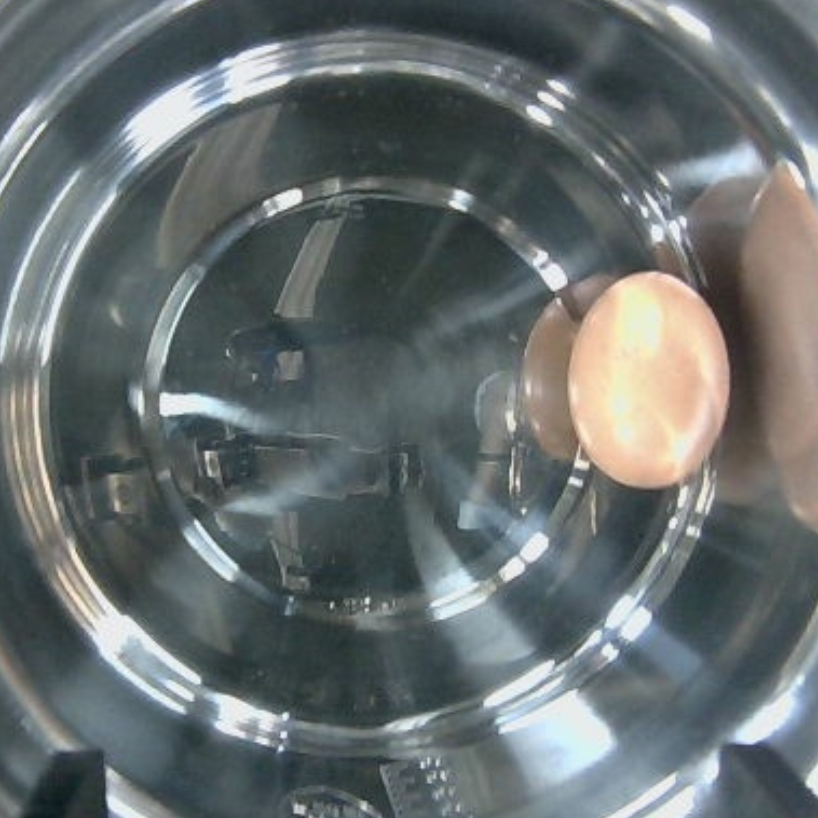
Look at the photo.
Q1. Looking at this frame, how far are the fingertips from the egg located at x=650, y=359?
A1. 0.146 meters

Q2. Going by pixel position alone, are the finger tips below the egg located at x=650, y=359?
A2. yes

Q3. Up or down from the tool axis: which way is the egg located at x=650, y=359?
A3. up

